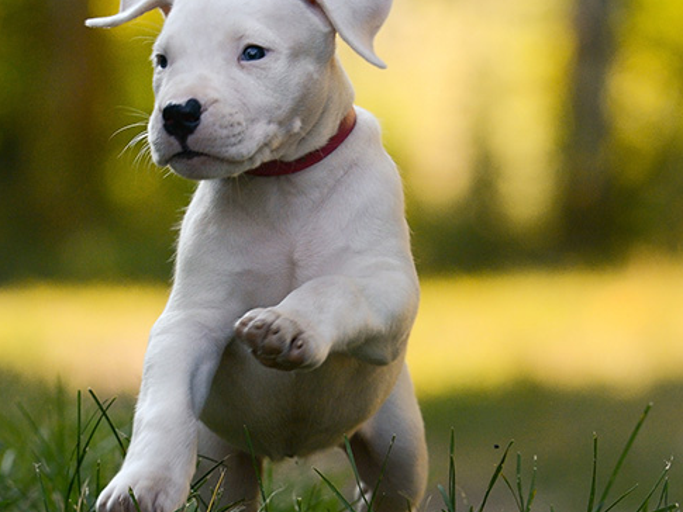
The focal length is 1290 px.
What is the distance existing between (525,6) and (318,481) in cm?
1384

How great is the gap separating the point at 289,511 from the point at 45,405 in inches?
41.8

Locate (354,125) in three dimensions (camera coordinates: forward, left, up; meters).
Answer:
(3.26, -0.03, 0.33)

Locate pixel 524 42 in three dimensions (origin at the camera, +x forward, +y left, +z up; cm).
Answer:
(1724, -241, 282)

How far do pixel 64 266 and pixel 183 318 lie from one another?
10248 mm

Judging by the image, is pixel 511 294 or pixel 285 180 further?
pixel 511 294

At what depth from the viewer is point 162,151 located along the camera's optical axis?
111 inches

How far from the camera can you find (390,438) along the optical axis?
11.4ft

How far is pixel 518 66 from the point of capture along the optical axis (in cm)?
1705

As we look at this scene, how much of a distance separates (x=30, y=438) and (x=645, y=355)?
4.68 metres

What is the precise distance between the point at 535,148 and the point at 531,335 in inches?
278

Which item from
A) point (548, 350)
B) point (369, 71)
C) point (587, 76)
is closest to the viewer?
point (548, 350)

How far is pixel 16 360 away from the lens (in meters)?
7.99

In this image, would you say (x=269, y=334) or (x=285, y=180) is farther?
(x=285, y=180)

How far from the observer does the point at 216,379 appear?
3.20 m

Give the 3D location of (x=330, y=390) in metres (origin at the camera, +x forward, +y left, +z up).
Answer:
(3.16, 0.03, -0.33)

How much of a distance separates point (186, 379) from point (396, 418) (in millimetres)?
857

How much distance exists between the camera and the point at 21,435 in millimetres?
4161

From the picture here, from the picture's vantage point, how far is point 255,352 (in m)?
2.59

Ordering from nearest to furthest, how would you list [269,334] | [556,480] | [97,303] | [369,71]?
[269,334] < [556,480] < [97,303] < [369,71]

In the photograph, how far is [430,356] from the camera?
27.9 ft

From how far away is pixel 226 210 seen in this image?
124 inches

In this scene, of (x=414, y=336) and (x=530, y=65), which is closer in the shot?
(x=414, y=336)
